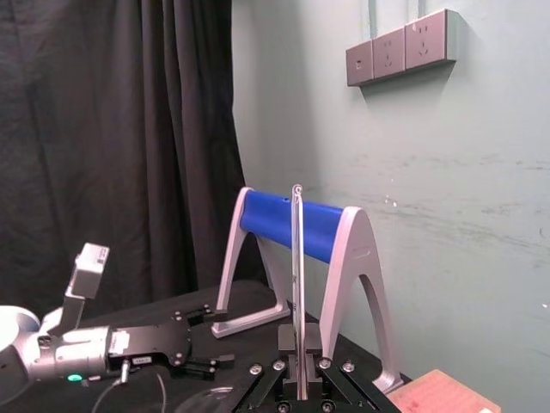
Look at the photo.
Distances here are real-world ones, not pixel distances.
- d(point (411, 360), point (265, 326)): 0.420 m.
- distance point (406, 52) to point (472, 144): 0.226 m.
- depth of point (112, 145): 1.144 m.
